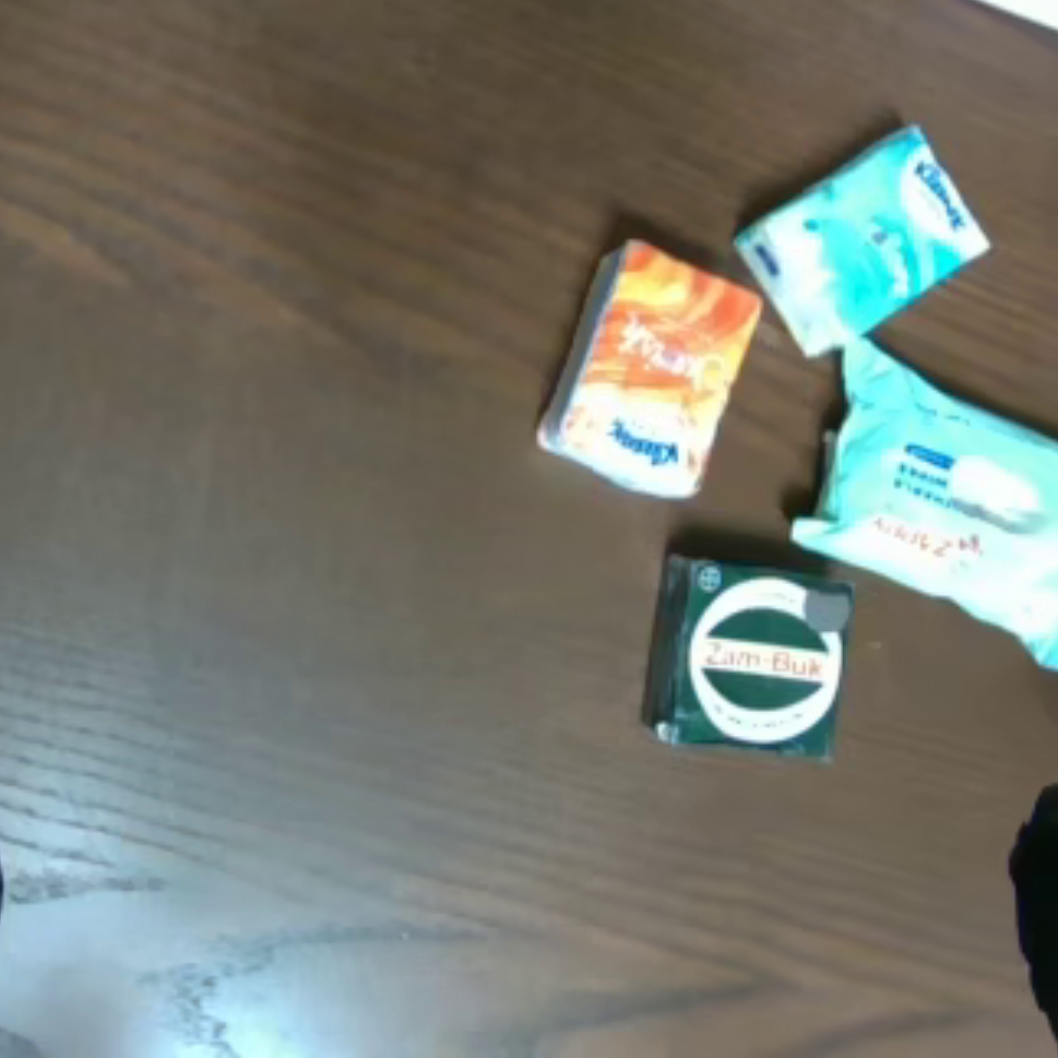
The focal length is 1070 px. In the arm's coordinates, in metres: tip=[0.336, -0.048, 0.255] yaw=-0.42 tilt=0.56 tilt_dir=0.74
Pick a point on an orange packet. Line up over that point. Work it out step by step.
Orange packet: at (666, 325)
Going straight down, the gripper lands at: (297, 614)
Gap right in the picture ≈ 0.116 m
Gap up in the picture ≈ 0.096 m
Picture right, in the arm's axes = (cos(yaw), sin(yaw)) = (cos(-0.42), sin(-0.42)) = (0.913, -0.408)
Picture up, in the arm's axes = (-sin(yaw), cos(yaw)) = (0.408, 0.913)
Move = gap right × picture right + gap up × picture up = 0.116 × (0.913, -0.408) + 0.096 × (0.408, 0.913) = (0.145, 0.040) m
Target = tip + move = (0.336, -0.048) + (0.145, 0.040) = (0.481, -0.008) m
Length of the move = √(0.145² + 0.040²) = 0.150 m
Lined up before the move (within 0.02 m)? 0.150 ≥ 0.02, so no
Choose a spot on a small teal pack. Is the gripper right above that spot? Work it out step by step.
Small teal pack: at (850, 253)
Going straight down, the gripper lands at: (297, 614)
Gap right in the picture ≈ 0.183 m
Gap up in the picture ≈ 0.125 m
Picture right, in the arm's axes = (cos(yaw), sin(yaw)) = (cos(-0.42), sin(-0.42)) = (0.913, -0.408)
Picture up, in the arm's axes = (-sin(yaw), cos(yaw)) = (0.408, 0.913)
Move = gap right × picture right + gap up × picture up = 0.183 × (0.913, -0.408) + 0.125 × (0.408, 0.913) = (0.218, 0.039) m
Target = tip + move = (0.336, -0.048) + (0.218, 0.039) = (0.554, -0.009) m
Length of the move = √(0.218² + 0.039²) = 0.221 m
Lined up (within 0.02 m)? 0.221 ≥ 0.02, so no
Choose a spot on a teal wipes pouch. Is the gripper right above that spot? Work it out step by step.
Teal wipes pouch: at (971, 512)
Going straight down, the gripper lands at: (297, 614)
Gap right in the picture ≈ 0.228 m
Gap up in the picture ≈ 0.035 m
Picture right, in the arm's axes = (cos(yaw), sin(yaw)) = (cos(-0.42), sin(-0.42)) = (0.913, -0.408)
Picture up, in the arm's axes = (-sin(yaw), cos(yaw)) = (0.408, 0.913)
Move = gap right × picture right + gap up × picture up = 0.228 × (0.913, -0.408) + 0.035 × (0.408, 0.913) = (0.222, -0.061) m
Target = tip + move = (0.336, -0.048) + (0.222, -0.061) = (0.558, -0.109) m
Length of the move = √(0.222² + (-0.061)²) = 0.230 m
Lined up (within 0.02 m)? 0.230 ≥ 0.02, so no
